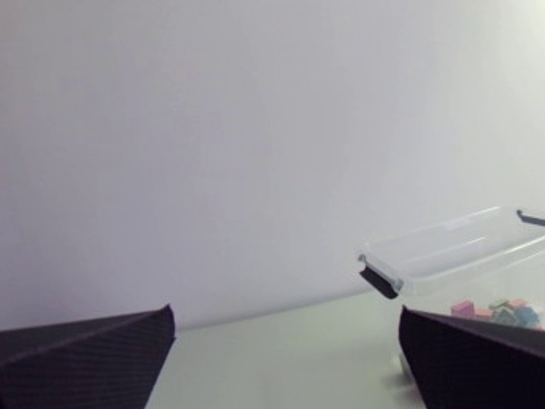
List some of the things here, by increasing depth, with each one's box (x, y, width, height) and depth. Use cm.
small colorful block: [491, 304, 29, 22]; 35.1 cm
small colorful block: [513, 306, 27, 22]; 35.9 cm

